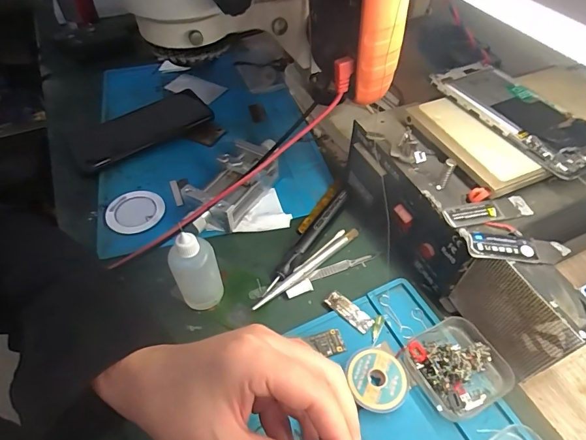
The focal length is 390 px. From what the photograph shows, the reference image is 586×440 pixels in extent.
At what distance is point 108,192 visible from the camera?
1.369 ft

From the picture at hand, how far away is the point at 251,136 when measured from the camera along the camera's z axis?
48.6 cm

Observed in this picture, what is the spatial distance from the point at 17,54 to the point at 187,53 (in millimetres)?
850

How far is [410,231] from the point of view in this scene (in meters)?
0.328

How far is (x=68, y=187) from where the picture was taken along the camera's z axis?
16.79 inches

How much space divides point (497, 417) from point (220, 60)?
557 millimetres

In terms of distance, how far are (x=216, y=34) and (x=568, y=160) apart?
12.15 inches

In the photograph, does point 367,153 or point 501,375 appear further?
point 367,153

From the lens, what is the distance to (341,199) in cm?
39.1

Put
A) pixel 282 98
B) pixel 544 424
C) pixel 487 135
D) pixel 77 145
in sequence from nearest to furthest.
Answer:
pixel 544 424
pixel 487 135
pixel 77 145
pixel 282 98

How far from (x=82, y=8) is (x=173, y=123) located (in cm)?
33.1

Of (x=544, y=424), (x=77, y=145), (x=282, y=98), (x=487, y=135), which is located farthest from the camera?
(x=282, y=98)

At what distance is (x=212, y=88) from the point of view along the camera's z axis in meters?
0.552

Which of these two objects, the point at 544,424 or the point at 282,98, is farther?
the point at 282,98

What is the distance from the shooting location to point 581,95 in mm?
370

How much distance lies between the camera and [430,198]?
0.980ft

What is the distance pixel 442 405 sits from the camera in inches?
10.81

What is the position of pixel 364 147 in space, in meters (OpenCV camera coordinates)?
(0.067, -0.067, 0.360)

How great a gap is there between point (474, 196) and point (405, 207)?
0.178 ft

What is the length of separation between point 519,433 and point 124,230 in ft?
1.208

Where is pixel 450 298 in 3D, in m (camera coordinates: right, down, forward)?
(0.133, 0.066, 0.327)

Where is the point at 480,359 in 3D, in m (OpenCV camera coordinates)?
(0.139, 0.103, 0.286)

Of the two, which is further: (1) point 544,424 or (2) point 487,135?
(2) point 487,135
